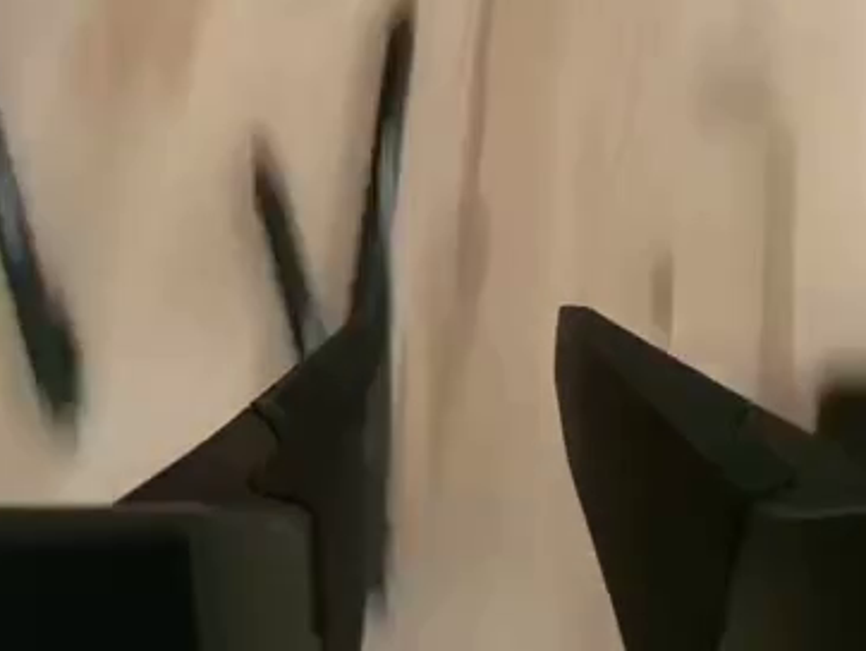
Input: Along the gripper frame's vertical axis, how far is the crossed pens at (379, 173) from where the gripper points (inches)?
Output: Go 1.0 in down.
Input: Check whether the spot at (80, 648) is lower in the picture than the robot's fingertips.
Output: Yes.
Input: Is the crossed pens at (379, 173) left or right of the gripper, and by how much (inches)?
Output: Probably 0.9 in left.
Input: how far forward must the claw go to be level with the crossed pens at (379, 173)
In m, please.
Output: 0.165 m.
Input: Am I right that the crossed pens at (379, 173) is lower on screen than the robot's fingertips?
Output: No.
